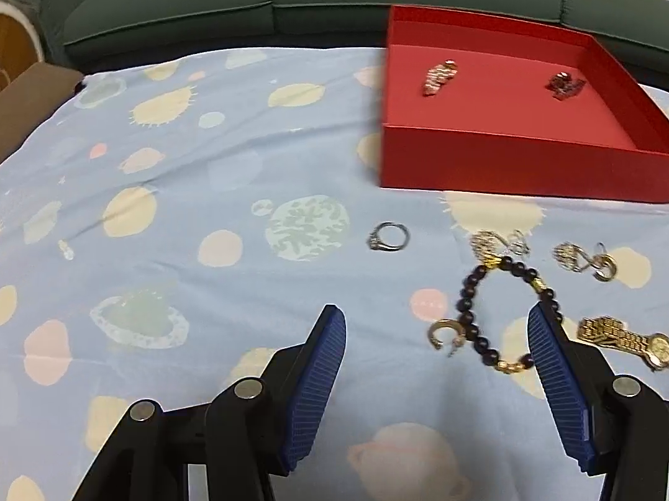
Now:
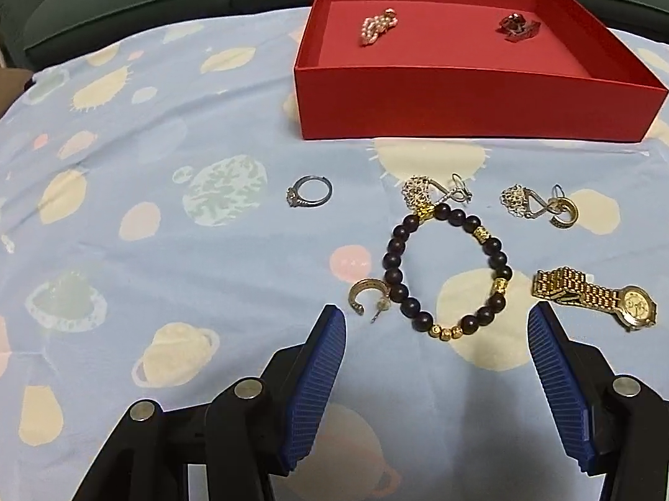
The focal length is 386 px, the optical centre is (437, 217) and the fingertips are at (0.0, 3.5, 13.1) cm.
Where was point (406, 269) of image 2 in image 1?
[477, 312]
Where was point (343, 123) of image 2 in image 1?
[419, 176]
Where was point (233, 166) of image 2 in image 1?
[314, 206]
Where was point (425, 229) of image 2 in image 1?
[491, 278]
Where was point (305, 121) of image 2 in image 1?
[385, 172]
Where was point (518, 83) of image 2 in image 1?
[572, 151]
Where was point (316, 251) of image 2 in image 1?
[397, 292]
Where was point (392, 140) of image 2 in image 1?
[460, 194]
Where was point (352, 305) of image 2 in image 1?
[431, 341]
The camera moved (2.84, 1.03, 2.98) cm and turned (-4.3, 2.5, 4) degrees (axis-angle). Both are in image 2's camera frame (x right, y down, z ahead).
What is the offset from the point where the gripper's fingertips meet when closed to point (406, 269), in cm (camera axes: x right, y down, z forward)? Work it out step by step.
Same point in image 1: (477, 312)
Lens distortion: small
Corrected for the turn = (477, 312) rotated by (4.3, -2.5, -4) degrees = (465, 279)
Disparity in x = 465 - 406 = 59 px
Pixels from centre = 465 - 437 = 28 px
Depth = (focal length * move right - pixels from centre * move ahead) / disparity = (386 * 2.84 - 28 * 2.98) / 59 = (1096.24 - 83.44) / 59 = 1012.8 / 59 = 17.2 cm
Right of the camera = (x - centre x) * depth / focal length = (406 - 437) * 17.2 / 386 = -1.4 cm
Down from the camera = (y - centre y) * depth / focal length = (269 - 217) * 17.2 / 386 = 2.3 cm
From the fingertips = (right, down, depth) - fingertips = (-1.4, 2.3, 17.2) - (0.0, 3.5, 13.1) = (-1.4, -1.2, 4.1) cm
Is that point where the fingertips would close? no
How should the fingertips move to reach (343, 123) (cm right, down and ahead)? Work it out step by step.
Same point in image 1: (419, 176)
Lens distortion: too large to triangulate
Estimated depth ~ 20.8 cm
Right of the camera ~ -5.3 cm
Down from the camera ~ -5.3 cm
From the fingertips = (right, down, depth) - fingertips = (-5.3, -5.3, 20.8) - (0.0, 3.5, 13.1) = (-5.3, -8.8, 7.7) cm
Is that point where the fingertips would close? no
